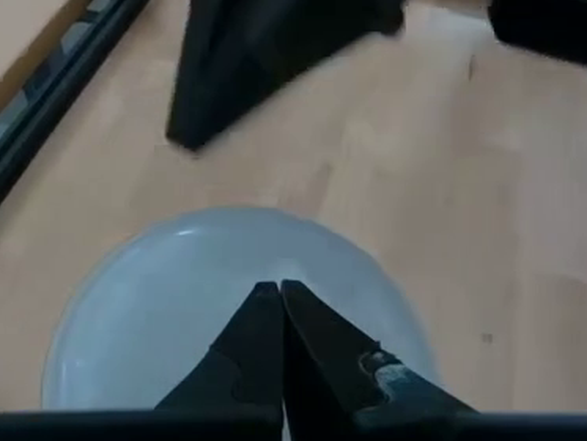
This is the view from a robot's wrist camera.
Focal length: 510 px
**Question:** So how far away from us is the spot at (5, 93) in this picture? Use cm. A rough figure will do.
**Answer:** 40 cm

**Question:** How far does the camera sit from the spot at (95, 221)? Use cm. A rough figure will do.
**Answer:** 33 cm

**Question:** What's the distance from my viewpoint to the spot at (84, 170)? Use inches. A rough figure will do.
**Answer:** 14 in

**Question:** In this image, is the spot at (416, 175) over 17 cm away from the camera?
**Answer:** Yes

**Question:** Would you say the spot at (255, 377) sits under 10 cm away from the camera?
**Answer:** Yes

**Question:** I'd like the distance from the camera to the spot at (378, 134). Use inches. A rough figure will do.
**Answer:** 15 in

